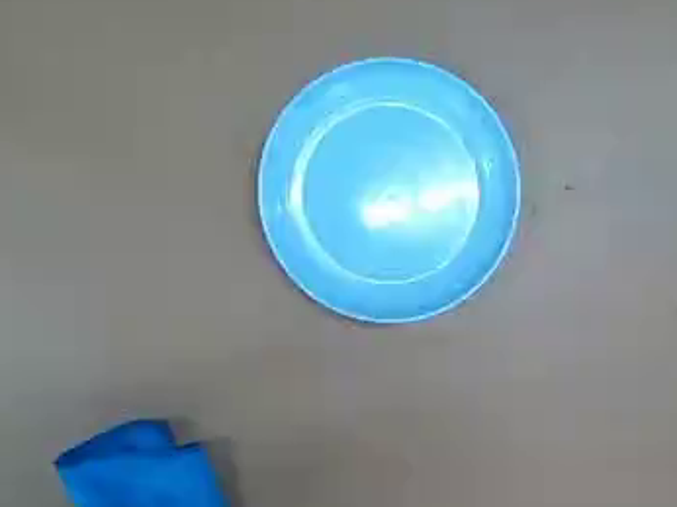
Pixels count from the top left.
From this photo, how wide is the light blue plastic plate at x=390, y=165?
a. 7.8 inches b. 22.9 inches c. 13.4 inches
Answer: a. 7.8 inches
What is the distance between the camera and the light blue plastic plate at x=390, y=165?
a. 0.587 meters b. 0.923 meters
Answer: a. 0.587 meters
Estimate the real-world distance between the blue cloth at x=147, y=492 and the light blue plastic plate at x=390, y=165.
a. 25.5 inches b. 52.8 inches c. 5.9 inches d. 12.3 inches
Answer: d. 12.3 inches
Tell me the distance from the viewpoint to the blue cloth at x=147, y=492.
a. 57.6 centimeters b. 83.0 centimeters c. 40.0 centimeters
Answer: a. 57.6 centimeters
